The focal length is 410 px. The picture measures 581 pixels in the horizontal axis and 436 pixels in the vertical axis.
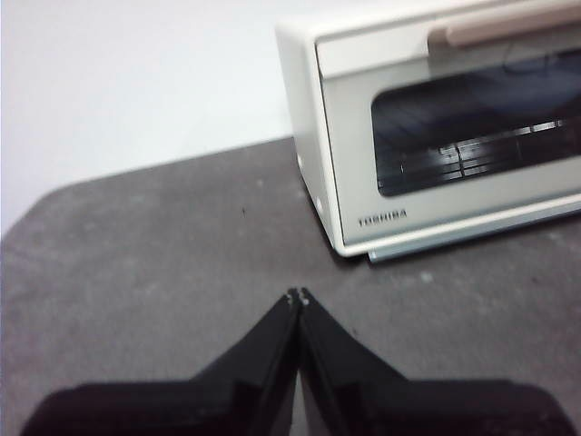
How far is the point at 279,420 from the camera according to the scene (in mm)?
91

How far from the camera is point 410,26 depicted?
0.880 feet

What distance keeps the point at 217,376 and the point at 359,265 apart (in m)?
0.31

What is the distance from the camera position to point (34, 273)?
470mm

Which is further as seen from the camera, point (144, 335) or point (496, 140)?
point (144, 335)

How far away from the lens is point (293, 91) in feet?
1.26

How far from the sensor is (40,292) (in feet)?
1.42

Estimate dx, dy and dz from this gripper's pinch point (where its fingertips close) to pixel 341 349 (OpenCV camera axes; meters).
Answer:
(0.009, -0.001, -0.033)

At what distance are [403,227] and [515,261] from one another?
0.10 metres

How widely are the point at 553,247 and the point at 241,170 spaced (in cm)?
43.3

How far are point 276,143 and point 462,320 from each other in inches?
19.87

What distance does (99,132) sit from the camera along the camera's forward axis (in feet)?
2.24

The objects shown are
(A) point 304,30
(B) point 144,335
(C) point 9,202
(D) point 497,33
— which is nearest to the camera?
(D) point 497,33

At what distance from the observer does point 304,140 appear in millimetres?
392

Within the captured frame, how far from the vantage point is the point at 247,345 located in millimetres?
92

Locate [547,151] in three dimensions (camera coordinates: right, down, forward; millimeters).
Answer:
(201, -54, 333)

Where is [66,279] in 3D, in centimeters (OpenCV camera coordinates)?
(-24.9, 6.6, 44.7)

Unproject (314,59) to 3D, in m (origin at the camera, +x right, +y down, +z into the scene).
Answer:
(0.011, -0.104, 0.271)

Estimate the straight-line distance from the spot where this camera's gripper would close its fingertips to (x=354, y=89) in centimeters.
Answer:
20.4

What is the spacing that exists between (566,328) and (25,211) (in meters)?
0.79

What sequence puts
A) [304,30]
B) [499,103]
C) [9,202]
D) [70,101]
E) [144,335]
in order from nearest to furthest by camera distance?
[304,30], [499,103], [144,335], [70,101], [9,202]

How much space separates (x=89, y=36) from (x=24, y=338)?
458mm

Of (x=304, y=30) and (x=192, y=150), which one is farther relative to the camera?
(x=192, y=150)

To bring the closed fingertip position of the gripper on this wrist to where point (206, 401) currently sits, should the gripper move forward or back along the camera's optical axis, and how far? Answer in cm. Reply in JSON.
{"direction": "back", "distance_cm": 6.9}

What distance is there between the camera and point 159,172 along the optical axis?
705 mm

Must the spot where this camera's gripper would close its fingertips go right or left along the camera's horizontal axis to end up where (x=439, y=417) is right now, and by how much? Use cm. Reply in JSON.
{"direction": "right", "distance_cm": 1.7}
